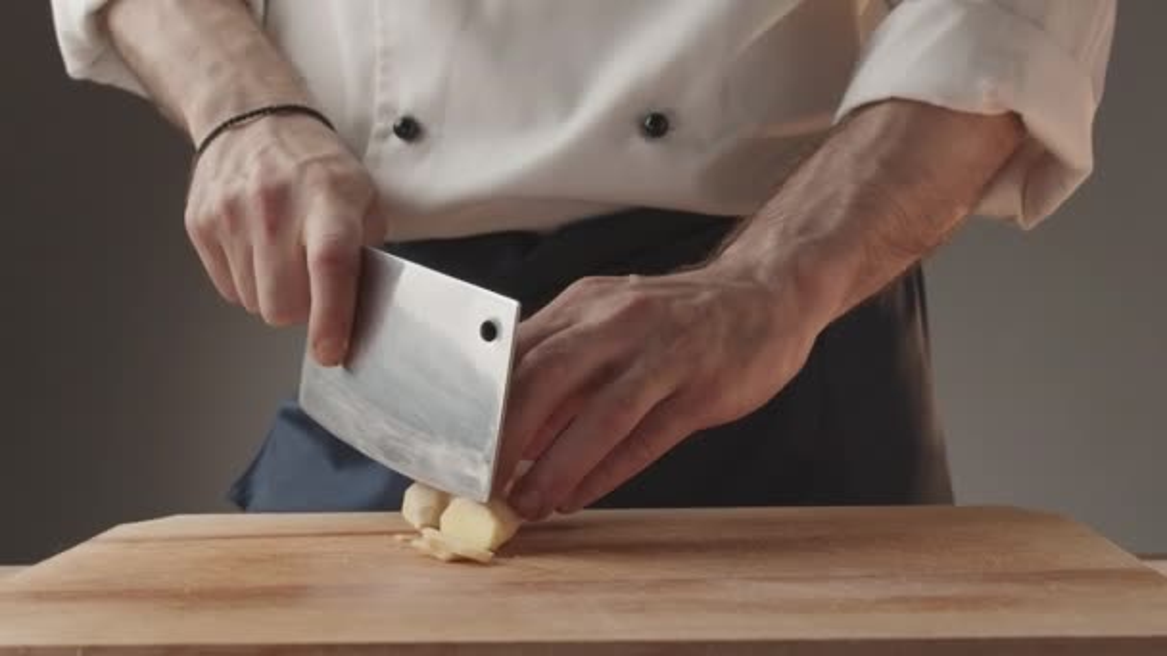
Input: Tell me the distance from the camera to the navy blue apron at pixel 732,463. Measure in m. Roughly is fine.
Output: 1.4 metres
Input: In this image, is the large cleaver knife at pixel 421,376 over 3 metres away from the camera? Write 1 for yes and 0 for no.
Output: 0
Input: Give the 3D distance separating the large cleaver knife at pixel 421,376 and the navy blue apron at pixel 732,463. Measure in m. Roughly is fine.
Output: 0.2 metres
